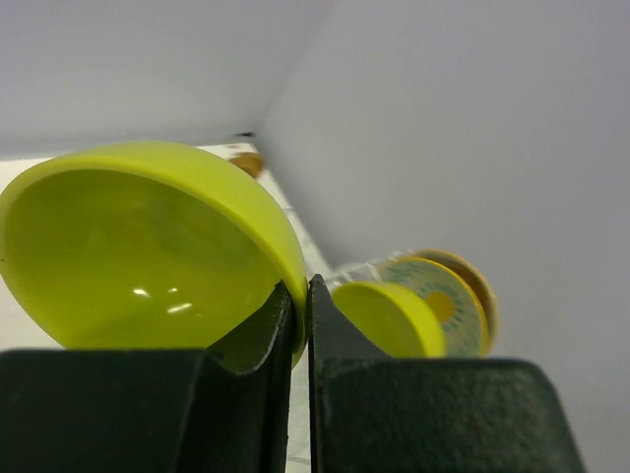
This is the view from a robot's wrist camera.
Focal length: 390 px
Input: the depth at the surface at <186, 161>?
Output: 12.5 centimeters
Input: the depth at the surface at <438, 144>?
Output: 58.7 centimeters
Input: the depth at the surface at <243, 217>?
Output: 11.8 centimeters
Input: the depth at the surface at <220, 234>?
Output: 17.3 centimeters
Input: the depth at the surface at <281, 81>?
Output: 71.0 centimeters
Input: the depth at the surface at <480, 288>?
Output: 34.0 centimeters
